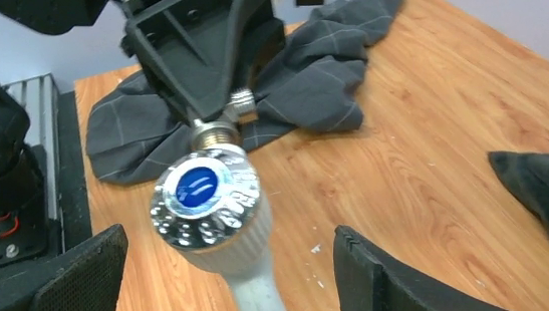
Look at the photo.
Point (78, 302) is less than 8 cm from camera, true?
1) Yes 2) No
2
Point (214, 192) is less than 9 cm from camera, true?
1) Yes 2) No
2
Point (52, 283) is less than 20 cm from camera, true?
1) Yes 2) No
1
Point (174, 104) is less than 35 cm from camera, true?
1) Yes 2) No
1
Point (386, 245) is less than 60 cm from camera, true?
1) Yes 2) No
1
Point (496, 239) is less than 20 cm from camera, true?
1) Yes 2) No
2
